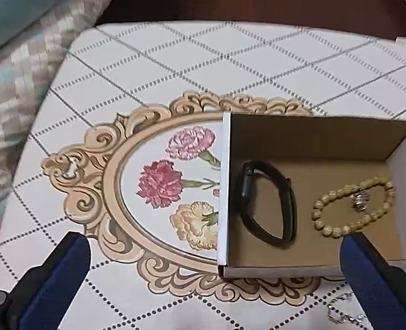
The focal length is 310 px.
Q: How far is the black wristband located at column 268, row 205 from where the picture was taken?
A: 10.6 in.
Q: Work out which of pixel column 190, row 230 and pixel column 116, row 7 is closer to the camera.
A: Pixel column 190, row 230.
Q: How far apart, point to point, are pixel column 106, row 200 and the black wristband located at column 268, row 205?
A: 6.0 in.
Q: Tell me if pixel column 106, row 200 is nearer to the camera than 5 in. Yes or no?
A: No.
